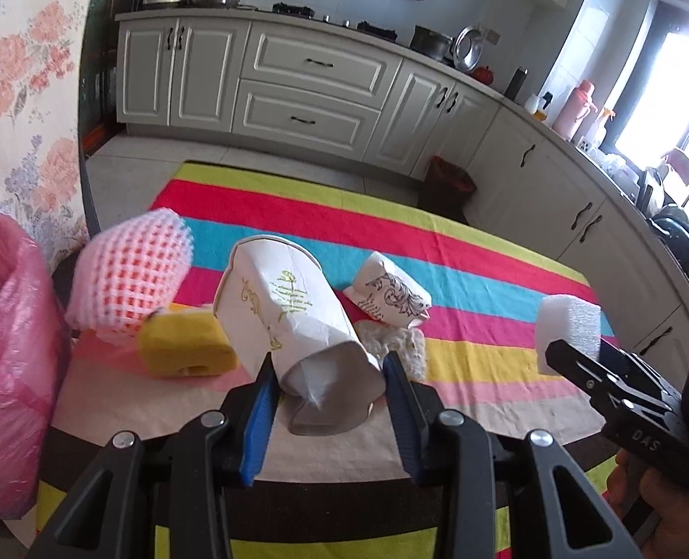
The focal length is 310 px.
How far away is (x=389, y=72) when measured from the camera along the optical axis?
124.7 cm

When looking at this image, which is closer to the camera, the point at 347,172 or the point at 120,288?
the point at 120,288

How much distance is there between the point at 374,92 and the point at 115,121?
5.202 feet

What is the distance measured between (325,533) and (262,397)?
146 millimetres

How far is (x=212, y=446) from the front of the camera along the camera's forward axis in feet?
0.218

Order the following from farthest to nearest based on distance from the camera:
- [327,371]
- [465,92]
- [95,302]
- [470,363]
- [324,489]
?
[465,92] > [470,363] > [324,489] > [95,302] > [327,371]

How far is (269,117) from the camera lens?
4.641ft

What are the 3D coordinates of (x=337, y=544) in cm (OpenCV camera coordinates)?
(-0.2, 17.6, 14.9)

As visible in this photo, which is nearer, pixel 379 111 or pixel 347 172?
pixel 379 111

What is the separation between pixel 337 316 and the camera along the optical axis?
0.415ft

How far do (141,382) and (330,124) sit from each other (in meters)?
1.555

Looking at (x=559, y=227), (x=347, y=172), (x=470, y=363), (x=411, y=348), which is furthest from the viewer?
(x=347, y=172)

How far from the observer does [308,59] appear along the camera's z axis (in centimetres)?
119.3

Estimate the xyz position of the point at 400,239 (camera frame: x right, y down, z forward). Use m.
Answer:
(0.070, -0.049, 0.381)

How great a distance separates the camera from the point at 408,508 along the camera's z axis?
6.99 inches

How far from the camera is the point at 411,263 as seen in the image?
356mm

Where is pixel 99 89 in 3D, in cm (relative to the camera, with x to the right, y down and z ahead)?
(-146.2, -117.2, 115.3)

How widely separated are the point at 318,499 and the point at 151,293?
0.180m

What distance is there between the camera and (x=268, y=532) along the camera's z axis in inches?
5.64

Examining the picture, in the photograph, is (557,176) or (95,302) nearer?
(95,302)

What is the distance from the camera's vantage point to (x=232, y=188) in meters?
0.347

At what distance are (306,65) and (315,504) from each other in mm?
1585

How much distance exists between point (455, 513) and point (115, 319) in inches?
7.75
